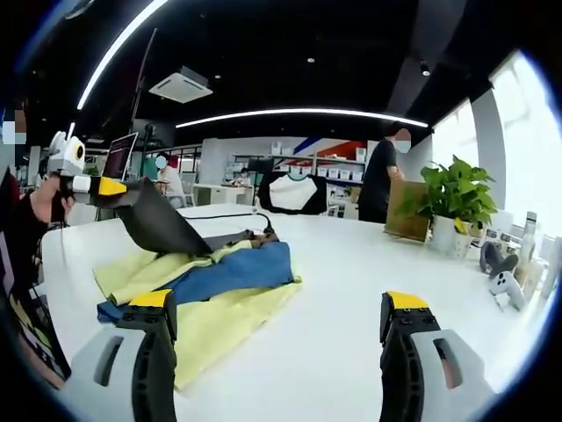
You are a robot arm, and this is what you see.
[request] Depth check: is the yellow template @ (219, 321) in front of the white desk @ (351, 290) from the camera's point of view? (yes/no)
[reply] Yes.
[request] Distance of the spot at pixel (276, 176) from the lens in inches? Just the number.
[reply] 51.0
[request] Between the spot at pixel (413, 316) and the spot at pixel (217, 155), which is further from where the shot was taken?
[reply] spot at pixel (217, 155)
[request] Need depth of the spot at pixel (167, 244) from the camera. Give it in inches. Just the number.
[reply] 10.2
